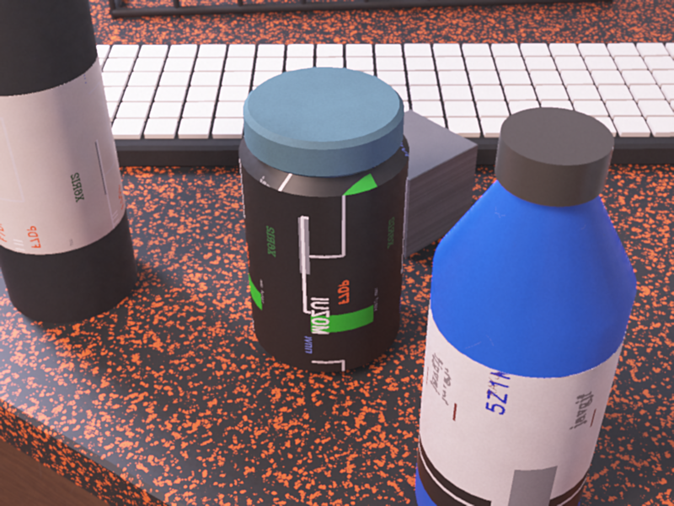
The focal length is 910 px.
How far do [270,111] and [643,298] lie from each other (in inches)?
8.02

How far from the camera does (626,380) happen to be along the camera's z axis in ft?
1.253

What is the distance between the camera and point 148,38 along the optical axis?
2.100 feet

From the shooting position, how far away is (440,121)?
0.516 metres

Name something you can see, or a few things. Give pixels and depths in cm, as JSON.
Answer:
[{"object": "jar", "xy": [324, 215], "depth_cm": 32.8}]

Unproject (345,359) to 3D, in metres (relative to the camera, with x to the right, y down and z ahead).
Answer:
(0.003, 0.044, 0.375)

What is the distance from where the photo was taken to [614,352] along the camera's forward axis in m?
0.265

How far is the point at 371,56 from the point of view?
58.7 centimetres

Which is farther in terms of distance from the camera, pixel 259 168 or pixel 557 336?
pixel 259 168

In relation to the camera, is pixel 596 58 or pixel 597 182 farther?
pixel 596 58

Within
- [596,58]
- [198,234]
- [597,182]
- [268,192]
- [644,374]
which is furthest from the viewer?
[596,58]

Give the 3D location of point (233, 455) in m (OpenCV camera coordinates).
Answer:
(-0.040, 0.078, 0.351)

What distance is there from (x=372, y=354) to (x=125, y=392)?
0.104 metres

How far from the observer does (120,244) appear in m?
0.408

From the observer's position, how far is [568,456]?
0.932ft

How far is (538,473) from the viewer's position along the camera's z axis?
0.934 ft

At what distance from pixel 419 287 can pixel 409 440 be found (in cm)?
9.2

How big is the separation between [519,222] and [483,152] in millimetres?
264
